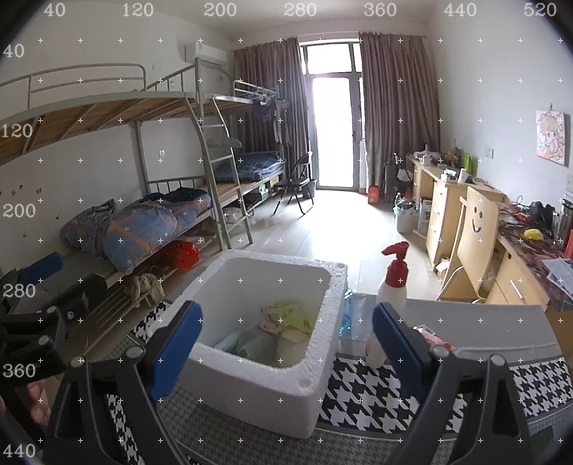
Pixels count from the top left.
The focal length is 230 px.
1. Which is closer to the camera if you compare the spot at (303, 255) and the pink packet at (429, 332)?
the pink packet at (429, 332)
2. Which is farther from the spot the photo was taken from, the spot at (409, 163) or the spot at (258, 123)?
the spot at (258, 123)
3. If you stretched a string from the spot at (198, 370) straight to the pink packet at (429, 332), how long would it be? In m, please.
0.35 metres
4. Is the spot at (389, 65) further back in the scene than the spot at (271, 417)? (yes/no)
yes
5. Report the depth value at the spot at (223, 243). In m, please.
2.20 metres
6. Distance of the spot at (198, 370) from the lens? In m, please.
0.16 metres
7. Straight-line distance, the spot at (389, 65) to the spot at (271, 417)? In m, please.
3.88 metres
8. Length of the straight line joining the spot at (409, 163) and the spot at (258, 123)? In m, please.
2.48 metres
